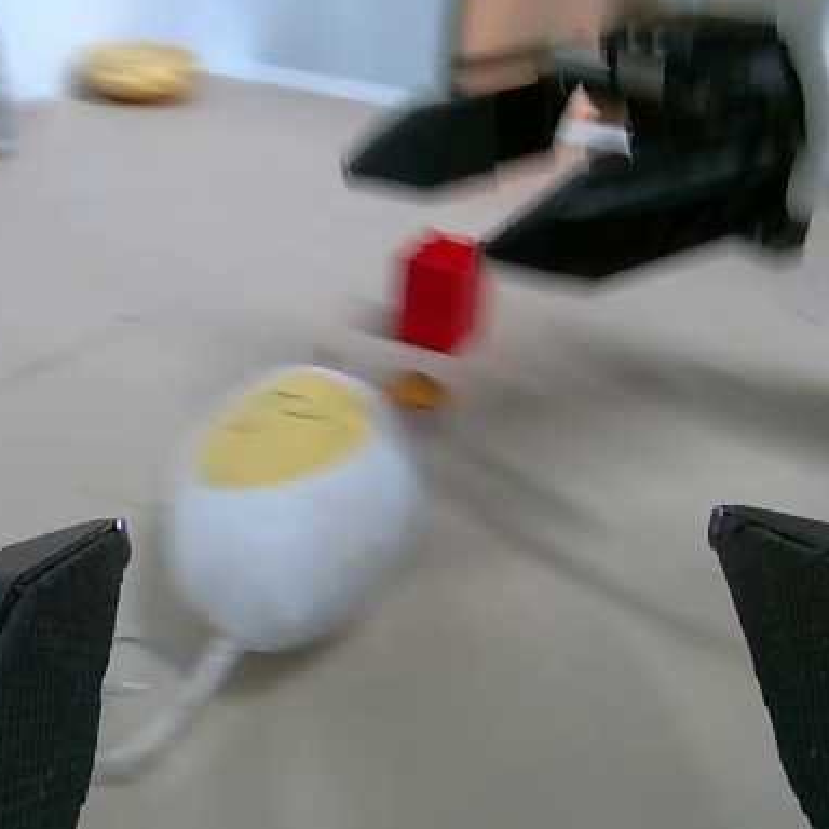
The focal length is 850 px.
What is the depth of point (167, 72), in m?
0.734
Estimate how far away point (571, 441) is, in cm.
30.3
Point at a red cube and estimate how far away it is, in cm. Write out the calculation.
Pixel: (441, 303)
Endpoints: (432, 348), (449, 235)
Apparent size = √((449 − 432)² + (348 − 235)²) = 114 px
Actual size ≈ 4.6 cm
Depth = focal length × actual size / apparent size = 850 × 4.6 / 114 = 34.3 cm
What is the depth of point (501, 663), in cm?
21.5
